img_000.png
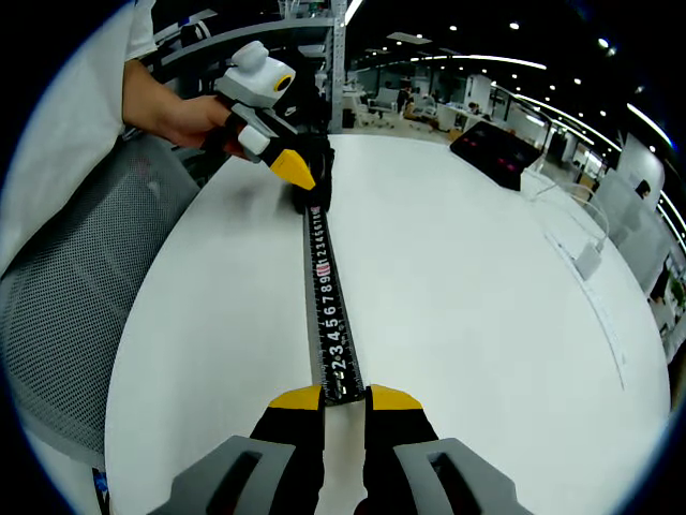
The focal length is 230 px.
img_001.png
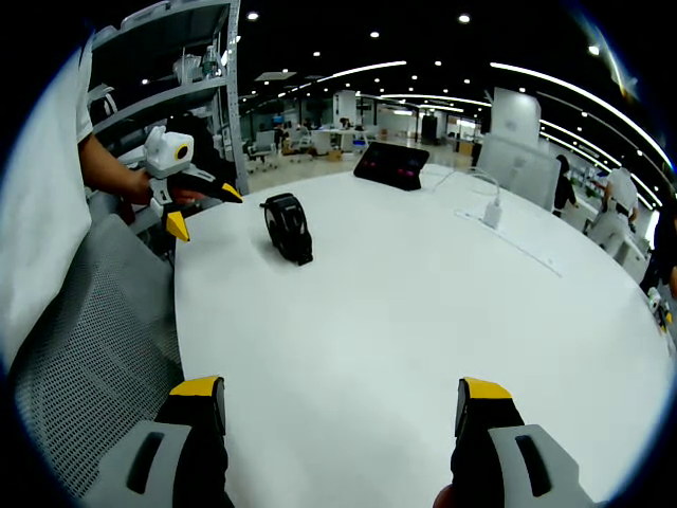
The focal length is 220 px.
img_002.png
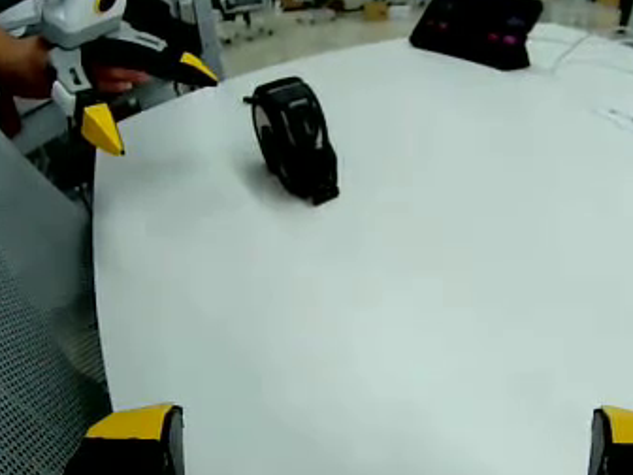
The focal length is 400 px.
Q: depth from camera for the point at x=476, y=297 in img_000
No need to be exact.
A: Depth: 19 centimeters.
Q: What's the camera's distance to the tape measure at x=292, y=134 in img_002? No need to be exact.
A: Roughly 31 centimeters from the viewpoint.
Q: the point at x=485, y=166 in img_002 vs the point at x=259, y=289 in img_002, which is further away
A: The point at x=485, y=166 in img_002 is further.
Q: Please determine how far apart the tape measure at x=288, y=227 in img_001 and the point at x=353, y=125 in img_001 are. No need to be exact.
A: I get 578 centimeters.
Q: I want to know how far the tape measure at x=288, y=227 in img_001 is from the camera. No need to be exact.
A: I'd estimate 30 centimeters.
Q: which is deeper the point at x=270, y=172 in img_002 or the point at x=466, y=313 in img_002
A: That would be the point at x=270, y=172 in img_002.
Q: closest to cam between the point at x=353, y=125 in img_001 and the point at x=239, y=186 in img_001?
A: the point at x=239, y=186 in img_001
